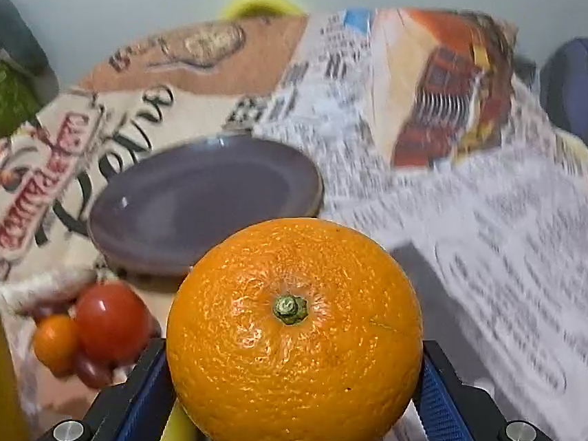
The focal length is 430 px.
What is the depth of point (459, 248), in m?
0.28
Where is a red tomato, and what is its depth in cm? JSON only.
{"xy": [114, 320], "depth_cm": 23.3}
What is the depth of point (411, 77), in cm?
43.6
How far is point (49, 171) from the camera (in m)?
0.45
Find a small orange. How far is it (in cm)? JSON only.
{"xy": [294, 332], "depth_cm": 8.7}
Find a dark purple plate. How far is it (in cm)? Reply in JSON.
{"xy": [190, 195], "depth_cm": 36.4}
